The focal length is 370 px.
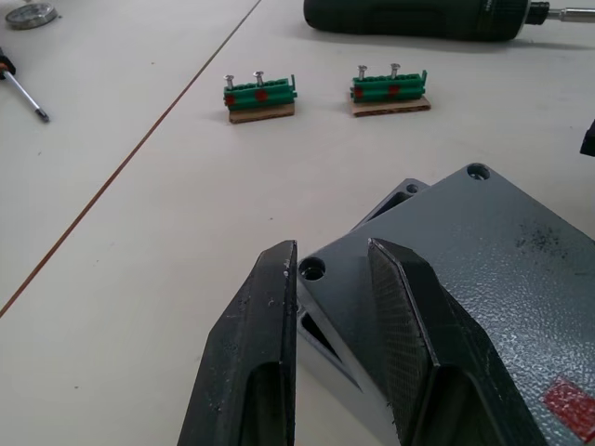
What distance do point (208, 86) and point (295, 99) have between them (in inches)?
2.73

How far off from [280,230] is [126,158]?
11.8cm

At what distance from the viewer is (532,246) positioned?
4.29 inches

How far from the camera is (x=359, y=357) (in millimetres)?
90

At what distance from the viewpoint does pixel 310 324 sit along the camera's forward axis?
0.12 meters

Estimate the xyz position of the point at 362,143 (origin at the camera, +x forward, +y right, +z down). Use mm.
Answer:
(226, 39, -48)

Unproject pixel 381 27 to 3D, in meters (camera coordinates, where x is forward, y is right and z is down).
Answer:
(0.297, 0.067, -0.158)

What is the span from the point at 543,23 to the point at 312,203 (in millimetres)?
273

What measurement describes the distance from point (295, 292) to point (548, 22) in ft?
1.18

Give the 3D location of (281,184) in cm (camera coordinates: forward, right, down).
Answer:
(20.8, -1.0, -2.1)

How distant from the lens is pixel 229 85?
0.24 meters

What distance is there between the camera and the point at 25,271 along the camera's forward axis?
18.4cm

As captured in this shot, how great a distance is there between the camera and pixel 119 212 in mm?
204

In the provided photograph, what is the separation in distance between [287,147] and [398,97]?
0.08m

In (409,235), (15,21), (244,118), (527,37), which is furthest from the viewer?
(15,21)

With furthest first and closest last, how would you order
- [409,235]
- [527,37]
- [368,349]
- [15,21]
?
[15,21] > [527,37] > [409,235] > [368,349]

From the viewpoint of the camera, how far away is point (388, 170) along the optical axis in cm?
21.0

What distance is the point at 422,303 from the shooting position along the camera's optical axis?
69mm

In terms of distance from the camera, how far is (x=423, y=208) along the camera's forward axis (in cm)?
12.1

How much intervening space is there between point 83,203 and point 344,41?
232 mm

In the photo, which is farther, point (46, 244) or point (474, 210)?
point (46, 244)

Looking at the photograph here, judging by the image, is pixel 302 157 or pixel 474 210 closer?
pixel 474 210

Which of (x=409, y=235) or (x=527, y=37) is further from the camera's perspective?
(x=527, y=37)
